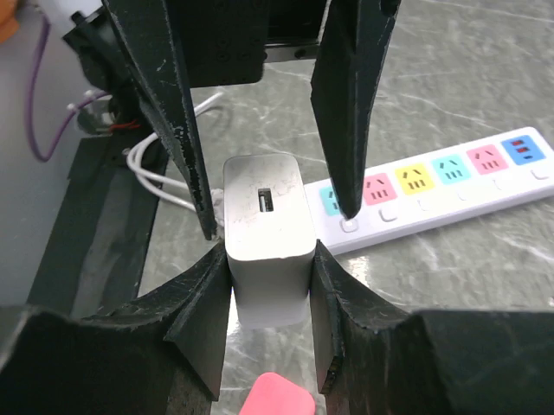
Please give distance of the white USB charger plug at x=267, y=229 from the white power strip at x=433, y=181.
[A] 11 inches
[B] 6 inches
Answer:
A
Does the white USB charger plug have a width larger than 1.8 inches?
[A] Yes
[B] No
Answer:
B
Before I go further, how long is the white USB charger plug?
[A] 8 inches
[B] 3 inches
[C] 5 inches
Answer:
B
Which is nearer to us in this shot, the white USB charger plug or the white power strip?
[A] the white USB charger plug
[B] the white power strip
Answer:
A
